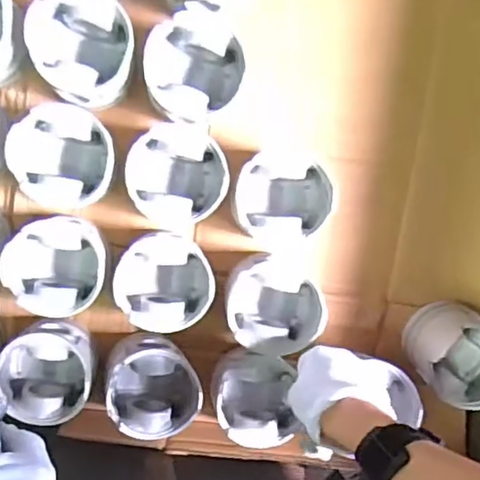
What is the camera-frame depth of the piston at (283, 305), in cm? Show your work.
Opposite edges: (224, 306), (327, 307)
Physical size across the view ≈ 10.4 cm
Size in the image = √((327 - 224)² + (307 - 306)²) = 103 px
Focal length ≈ 590 px
Depth = focal length · physical size / size in the image = 590 · 10.4 / 103 = 59.6 cm
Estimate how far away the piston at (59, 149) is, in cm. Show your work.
Opposite edges: (4, 156), (114, 156)
Physical size across the view ≈ 10.8 cm
Size in the image = 114 - 4 = 110 px
Depth = focal length · physical size / size in the image = 590 · 10.8 / 110 = 57.9 cm
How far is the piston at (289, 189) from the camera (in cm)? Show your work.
Opposite edges: (233, 194), (333, 194)
Physical size across the view ≈ 10.0 cm
Size in the image = 333 - 233 = 100 px
Depth = focal length · physical size / size in the image = 590 · 10.0 / 100 = 59.0 cm
